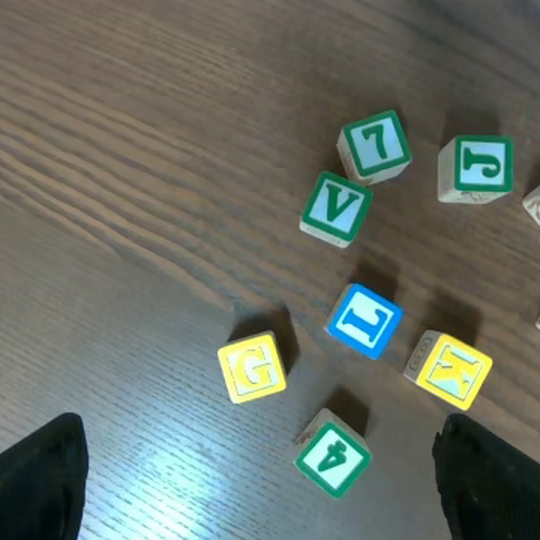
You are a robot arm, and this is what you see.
measured distance the yellow-faced cube near (251,365) to the green-lettered cube near (335,210): 9.2 cm.
the yellow-faced cube near (251,365) span across: 3.1 cm.
the green-lettered cube near (335,210) grasp width: 3.1 cm.
